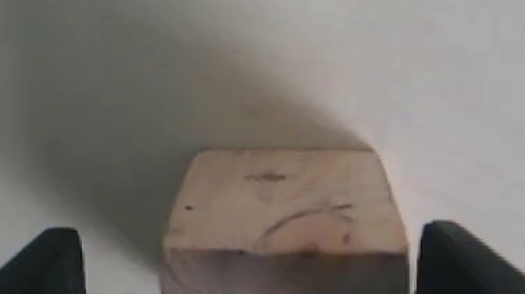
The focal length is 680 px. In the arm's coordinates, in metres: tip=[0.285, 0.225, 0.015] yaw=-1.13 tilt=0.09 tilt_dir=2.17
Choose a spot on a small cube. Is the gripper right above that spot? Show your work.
Small cube: at (288, 293)
Going straight down, the gripper lands at: (250, 278)
Error right in the image ≈ 0.006 m
Error up in the image ≈ 0.006 m (as if seen from straight overhead; perspective puts the point's pixel below the landing spot)
Image right, in the arm's axes = (cos(yaw), sin(yaw)) = (cos(-1.13), sin(-1.13)) = (0.427, -0.904)
Image up, in the arm's axes = (-sin(yaw), cos(yaw)) = (0.904, 0.427)
Move = error right · image right + error up · image up = 0.006 · (0.427, -0.904) + 0.006 · (0.904, 0.427) = (0.008, -0.003) m
New position = tip + move = (0.285, 0.225) + (0.008, -0.003) = (0.293, 0.222) m
Distance to move = √(0.008² + (-0.003)²) = 0.009 m
Lined up (within 0.02 m)? 0.009 < 0.02, so yes
